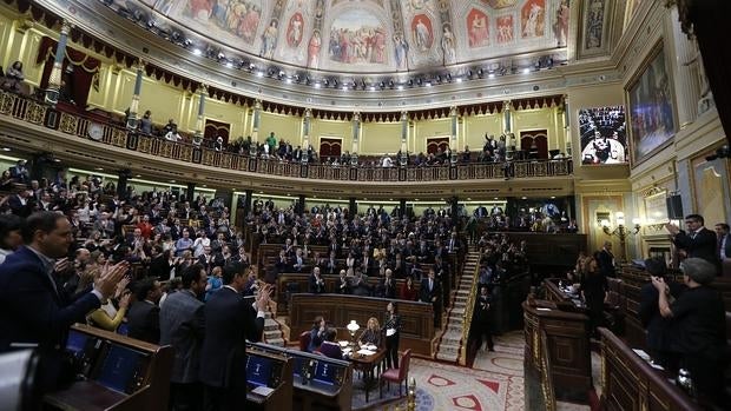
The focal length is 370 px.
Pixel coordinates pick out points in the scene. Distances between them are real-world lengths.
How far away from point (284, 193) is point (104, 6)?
981 centimetres

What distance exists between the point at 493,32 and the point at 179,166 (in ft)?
52.2

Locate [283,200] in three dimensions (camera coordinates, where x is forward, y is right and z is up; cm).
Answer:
(1972, -440, 25)

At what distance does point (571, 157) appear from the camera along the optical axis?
1484cm

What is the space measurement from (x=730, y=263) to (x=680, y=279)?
0.50 metres

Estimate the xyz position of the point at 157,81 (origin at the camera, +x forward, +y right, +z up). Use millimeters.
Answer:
(16156, -9162, 5451)

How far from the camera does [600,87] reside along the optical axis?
1430 centimetres

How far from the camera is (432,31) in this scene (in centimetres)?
1933

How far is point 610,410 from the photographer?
3.25 metres

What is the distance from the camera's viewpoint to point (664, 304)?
253 centimetres

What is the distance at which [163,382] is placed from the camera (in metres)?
2.44

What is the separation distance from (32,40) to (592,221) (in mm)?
20968

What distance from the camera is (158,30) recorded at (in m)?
15.2

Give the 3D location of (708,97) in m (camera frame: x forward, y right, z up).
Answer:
(6.87, 6.41, 2.03)

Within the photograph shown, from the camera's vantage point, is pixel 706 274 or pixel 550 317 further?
pixel 550 317

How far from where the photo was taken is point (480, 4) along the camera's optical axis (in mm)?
18125

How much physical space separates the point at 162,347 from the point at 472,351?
7.66 m

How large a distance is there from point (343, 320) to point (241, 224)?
757 cm

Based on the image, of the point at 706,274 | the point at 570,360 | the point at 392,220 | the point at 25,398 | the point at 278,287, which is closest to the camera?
the point at 25,398

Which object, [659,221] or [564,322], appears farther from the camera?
[659,221]

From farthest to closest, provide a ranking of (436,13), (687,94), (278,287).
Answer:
(436,13) > (278,287) > (687,94)

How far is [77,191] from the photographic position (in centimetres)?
964
